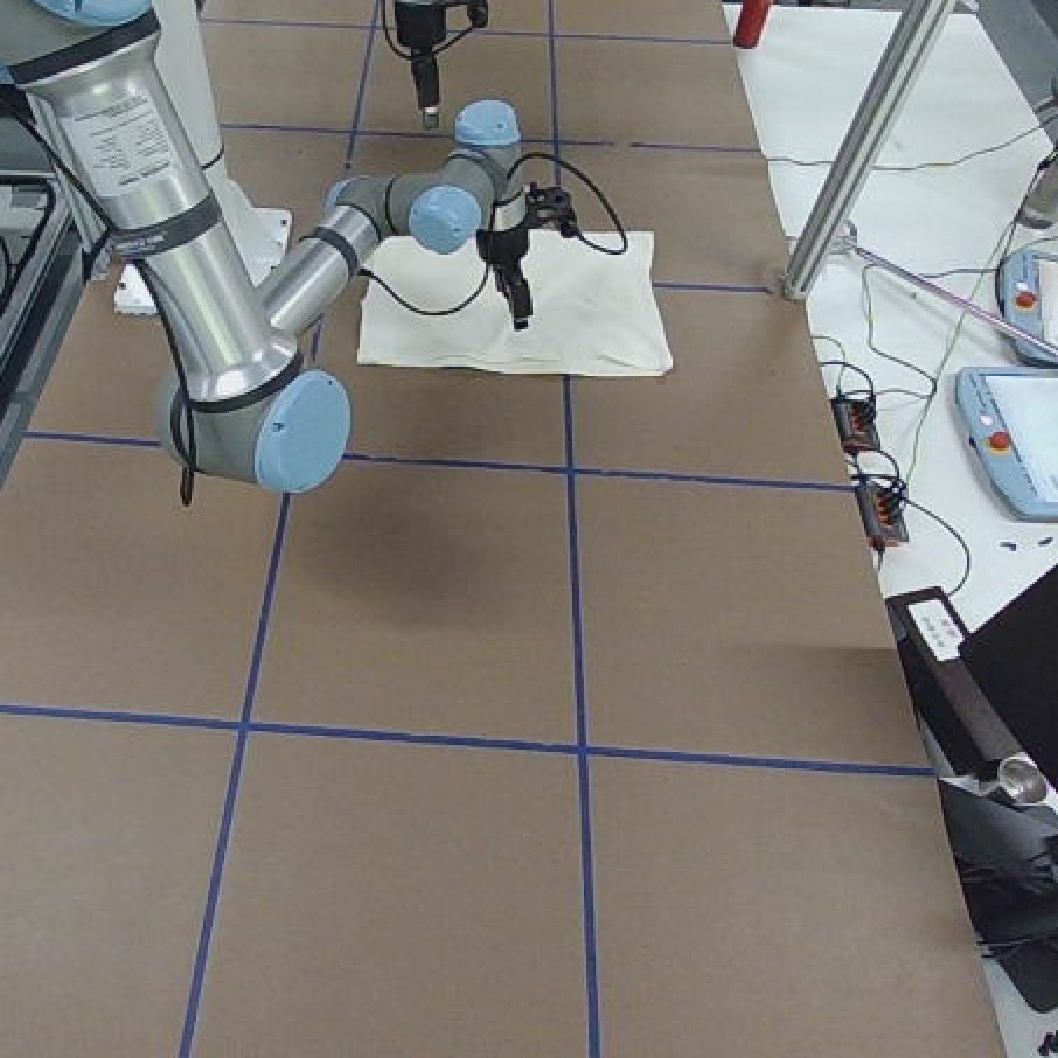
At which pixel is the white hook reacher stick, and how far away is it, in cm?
(851, 239), 167.4 cm
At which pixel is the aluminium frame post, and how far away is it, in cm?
(893, 96), 113.2 cm
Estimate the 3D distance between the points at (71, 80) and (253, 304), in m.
0.220
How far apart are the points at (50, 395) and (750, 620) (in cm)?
104.8
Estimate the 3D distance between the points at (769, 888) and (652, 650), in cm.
28.5
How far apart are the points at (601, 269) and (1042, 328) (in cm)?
79.0
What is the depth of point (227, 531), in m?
1.178
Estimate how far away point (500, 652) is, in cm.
107.4
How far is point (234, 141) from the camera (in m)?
1.683
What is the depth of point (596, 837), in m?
0.952
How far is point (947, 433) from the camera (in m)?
1.405
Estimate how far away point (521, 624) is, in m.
1.096
